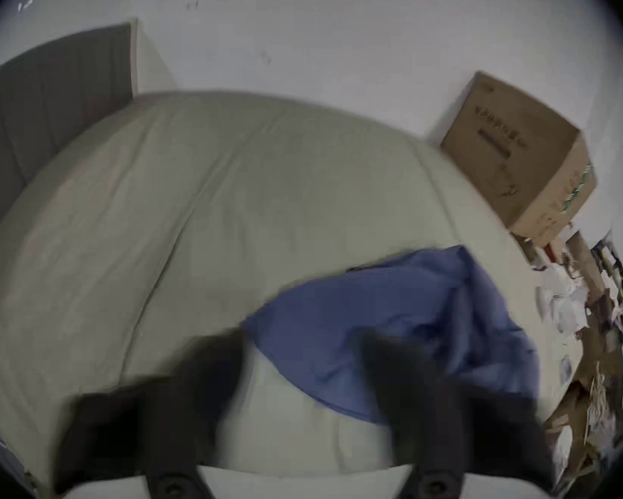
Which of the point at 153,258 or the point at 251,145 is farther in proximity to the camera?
the point at 251,145

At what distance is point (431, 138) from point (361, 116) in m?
0.465

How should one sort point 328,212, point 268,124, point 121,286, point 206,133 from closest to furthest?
1. point 121,286
2. point 328,212
3. point 206,133
4. point 268,124

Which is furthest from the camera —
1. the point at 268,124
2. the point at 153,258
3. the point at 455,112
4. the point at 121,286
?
the point at 455,112

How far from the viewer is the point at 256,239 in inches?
10.09

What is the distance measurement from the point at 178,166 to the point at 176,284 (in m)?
0.219

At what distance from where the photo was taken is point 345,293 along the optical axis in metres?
0.218

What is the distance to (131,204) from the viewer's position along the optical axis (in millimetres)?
230

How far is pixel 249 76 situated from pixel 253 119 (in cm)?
41.3

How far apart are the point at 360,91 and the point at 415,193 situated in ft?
1.998

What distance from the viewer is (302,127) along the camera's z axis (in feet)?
1.634

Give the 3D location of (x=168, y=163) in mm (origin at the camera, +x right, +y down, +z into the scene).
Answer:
(-244, -145, 296)

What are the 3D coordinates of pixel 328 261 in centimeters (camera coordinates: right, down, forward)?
(2.2, 1.5, 26.5)

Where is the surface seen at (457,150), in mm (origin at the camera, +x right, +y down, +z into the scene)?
(710, -467, 814)

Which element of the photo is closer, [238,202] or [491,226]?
[238,202]

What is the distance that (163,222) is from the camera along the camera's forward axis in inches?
9.11

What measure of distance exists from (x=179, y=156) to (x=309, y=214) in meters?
0.261

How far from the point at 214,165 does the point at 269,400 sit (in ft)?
1.131

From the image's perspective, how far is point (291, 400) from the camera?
6.36 inches

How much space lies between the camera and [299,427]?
14.8cm

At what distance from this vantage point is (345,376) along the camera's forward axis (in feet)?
0.564

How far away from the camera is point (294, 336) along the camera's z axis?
0.185 meters

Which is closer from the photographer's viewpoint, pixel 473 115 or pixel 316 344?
pixel 316 344
